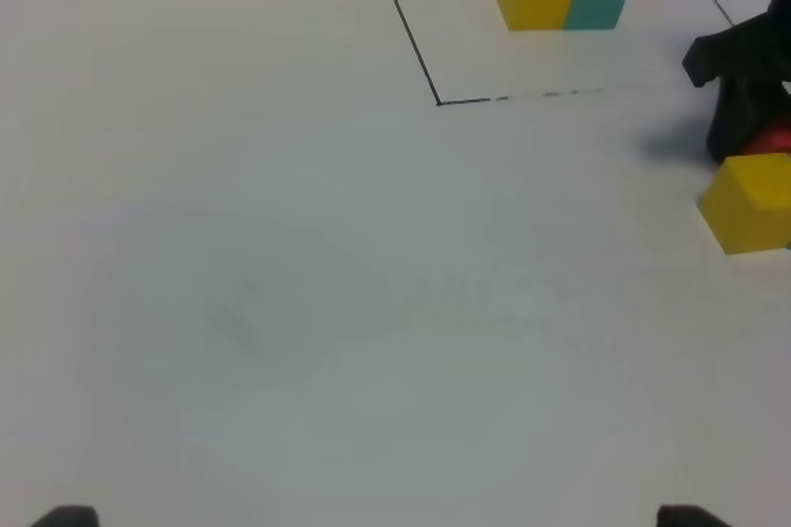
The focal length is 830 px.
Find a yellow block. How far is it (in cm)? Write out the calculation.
Location: (746, 204)
Edge pixels: (745, 156), (745, 251)
Apparent size = 251 - 156 = 95 px
True size ~ 5.1 cm
Depth = focal length * true size / apparent size = 830 * 5.1 / 95 = 44.6 cm
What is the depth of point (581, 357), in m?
0.413
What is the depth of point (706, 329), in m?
0.431
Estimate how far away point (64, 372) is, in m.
0.380
